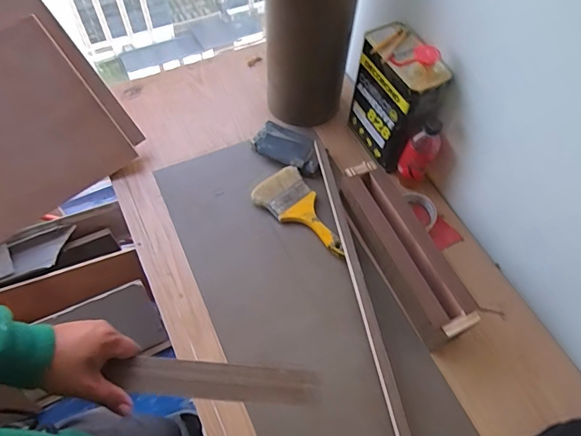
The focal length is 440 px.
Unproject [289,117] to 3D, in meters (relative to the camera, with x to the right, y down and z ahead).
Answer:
(-0.002, -0.234, 1.030)

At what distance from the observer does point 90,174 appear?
902mm

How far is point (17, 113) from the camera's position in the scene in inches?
33.31

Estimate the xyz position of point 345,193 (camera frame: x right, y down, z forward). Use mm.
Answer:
(104, -46, 830)

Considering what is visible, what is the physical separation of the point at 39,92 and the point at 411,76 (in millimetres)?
680

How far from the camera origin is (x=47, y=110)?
0.856 meters

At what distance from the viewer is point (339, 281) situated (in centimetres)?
80.6

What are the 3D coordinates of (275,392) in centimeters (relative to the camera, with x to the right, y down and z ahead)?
(-1.6, 18.9, 48.5)

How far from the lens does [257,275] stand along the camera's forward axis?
2.680ft

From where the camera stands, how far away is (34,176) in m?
0.882

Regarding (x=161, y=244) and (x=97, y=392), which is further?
(x=161, y=244)

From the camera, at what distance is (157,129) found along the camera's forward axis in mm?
988

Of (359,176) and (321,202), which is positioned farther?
(321,202)

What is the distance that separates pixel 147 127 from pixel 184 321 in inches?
17.79

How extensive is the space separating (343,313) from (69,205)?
1218 mm

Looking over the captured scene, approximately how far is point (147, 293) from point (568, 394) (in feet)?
3.366

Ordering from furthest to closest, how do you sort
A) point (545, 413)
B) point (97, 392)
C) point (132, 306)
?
1. point (132, 306)
2. point (545, 413)
3. point (97, 392)

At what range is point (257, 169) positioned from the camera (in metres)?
0.926

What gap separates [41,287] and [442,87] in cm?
110.4

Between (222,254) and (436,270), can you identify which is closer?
(436,270)

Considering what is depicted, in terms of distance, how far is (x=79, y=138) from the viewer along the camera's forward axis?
2.890 feet

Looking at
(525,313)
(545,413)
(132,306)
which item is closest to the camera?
(545,413)

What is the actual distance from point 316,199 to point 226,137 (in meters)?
0.257
